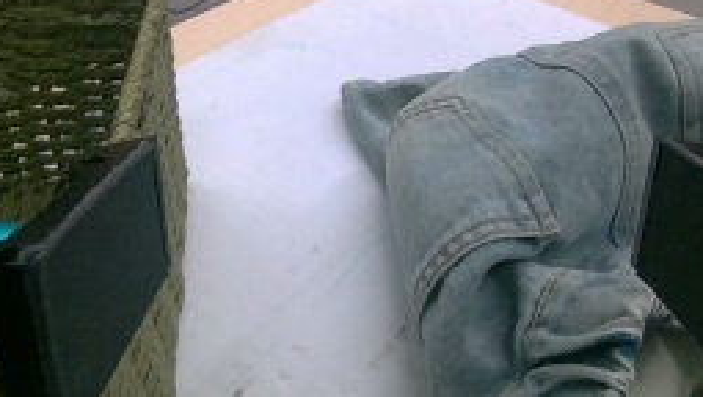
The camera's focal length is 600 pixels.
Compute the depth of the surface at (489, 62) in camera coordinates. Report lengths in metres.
0.315
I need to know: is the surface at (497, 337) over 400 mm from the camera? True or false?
false
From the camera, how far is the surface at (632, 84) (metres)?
0.276
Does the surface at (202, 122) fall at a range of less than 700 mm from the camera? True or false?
true
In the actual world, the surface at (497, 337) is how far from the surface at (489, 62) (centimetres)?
15.6
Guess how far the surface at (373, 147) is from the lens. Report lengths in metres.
0.350
